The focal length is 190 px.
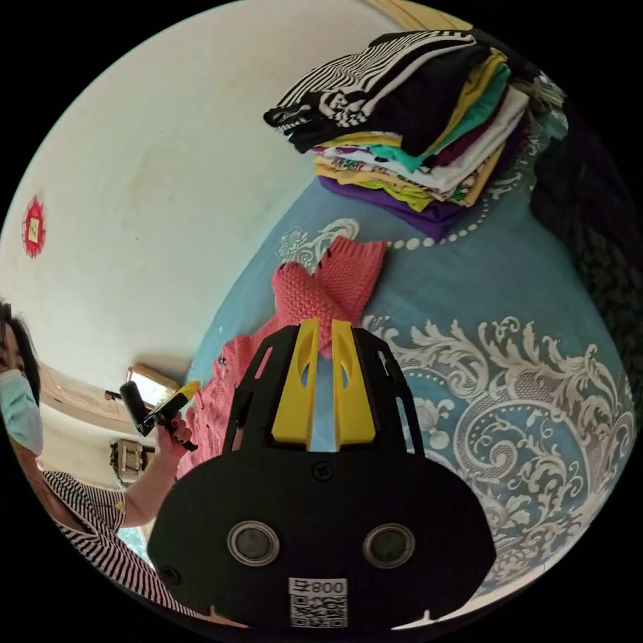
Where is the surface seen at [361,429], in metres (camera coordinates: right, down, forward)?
(0.014, 0.037, 0.062)

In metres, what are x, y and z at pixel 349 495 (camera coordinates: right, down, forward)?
(0.007, 0.045, 0.038)

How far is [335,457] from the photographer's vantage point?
1.90 inches

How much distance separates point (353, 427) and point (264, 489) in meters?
0.037

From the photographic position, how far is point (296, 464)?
0.046 m

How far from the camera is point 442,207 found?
0.709 ft

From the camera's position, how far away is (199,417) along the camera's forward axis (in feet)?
1.841

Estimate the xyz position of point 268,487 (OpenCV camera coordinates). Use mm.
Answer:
(-15, 44, 40)

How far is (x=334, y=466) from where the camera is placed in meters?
0.046

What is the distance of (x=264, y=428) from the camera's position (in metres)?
0.060

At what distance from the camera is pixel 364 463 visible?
0.046 metres

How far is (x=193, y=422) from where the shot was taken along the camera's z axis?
0.597 m

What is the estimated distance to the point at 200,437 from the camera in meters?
0.522

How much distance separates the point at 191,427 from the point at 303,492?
0.840m

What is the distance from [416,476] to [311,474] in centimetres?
3.1

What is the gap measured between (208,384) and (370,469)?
0.667 metres
